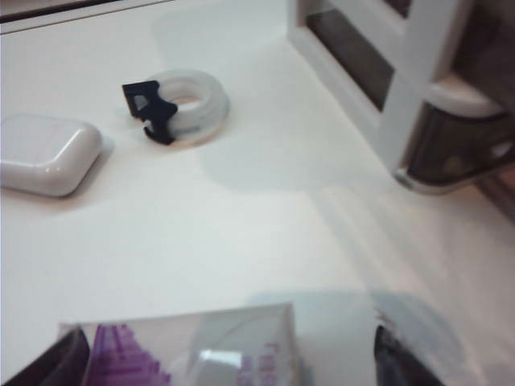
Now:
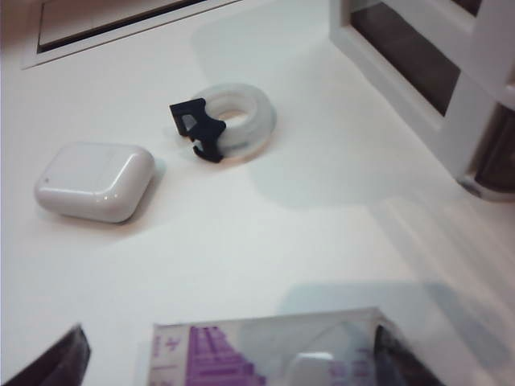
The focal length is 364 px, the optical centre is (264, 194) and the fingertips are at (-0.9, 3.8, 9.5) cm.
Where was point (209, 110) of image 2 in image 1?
[163, 93]
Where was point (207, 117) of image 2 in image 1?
[159, 99]
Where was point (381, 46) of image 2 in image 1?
[332, 47]
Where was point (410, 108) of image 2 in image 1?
[354, 106]
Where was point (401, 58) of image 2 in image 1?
[348, 59]
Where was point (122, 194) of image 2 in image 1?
[65, 168]
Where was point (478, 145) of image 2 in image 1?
[408, 140]
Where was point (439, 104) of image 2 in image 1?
[378, 102]
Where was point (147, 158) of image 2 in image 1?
[95, 135]
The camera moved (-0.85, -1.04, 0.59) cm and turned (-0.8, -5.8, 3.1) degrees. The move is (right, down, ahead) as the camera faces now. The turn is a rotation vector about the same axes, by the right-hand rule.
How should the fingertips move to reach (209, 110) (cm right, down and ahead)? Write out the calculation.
Same point in image 1: (163, 93)
Lens distortion: small
Corrected for the turn = (163, 93) rotated by (0.8, 5.8, -3.1) degrees = (196, 94)
Parallax in y = 94 - 110 = -16 px
Pixels from centre = 94 - 194 = -100 px
Depth = (focal length · move down - pixels from centre · move ahead) / parallax = (364 · (-1.04) - (-100) · 0.59) / (-16) = (-378.56 - (-59)) / (-16) = -319.56 / (-16) = 20.0 cm
Right of the camera = (x - centre x) · depth / focal length = (209 - 264) · 20.0 / 364 = -3.0 cm
Down from the camera = (y - centre y) · depth / focal length = (110 - 194) · 20.0 / 364 = -4.6 cm
Offset = (right, down, depth) - fingertips = (-3.0, -4.6, 20.0) - (-0.9, 3.8, 9.5) = (-2.1, -8.4, 10.5) cm
Between the fingers? no
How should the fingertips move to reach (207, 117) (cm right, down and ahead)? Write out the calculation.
Same point in image 1: (159, 99)
Lens distortion: small
Corrected for the turn = (159, 99) rotated by (0.8, 5.8, -3.1) degrees = (193, 101)
Parallax in y = 101 - 117 = -16 px
Pixels from centre = 101 - 194 = -93 px
Depth = (focal length · move down - pixels from centre · move ahead) / parallax = (364 · (-1.04) - (-93) · 0.59) / (-16) = (-378.56 - (-54.87)) / (-16) = -323.69 / (-16) = 20.2 cm
Right of the camera = (x - centre x) · depth / focal length = (207 - 264) · 20.2 / 364 = -3.2 cm
Down from the camera = (y - centre y) · depth / focal length = (117 - 194) · 20.2 / 364 = -4.3 cm
Offset = (right, down, depth) - fingertips = (-3.2, -4.3, 20.2) - (-0.9, 3.8, 9.5) = (-2.3, -8.1, 10.7) cm
Between the fingers? no
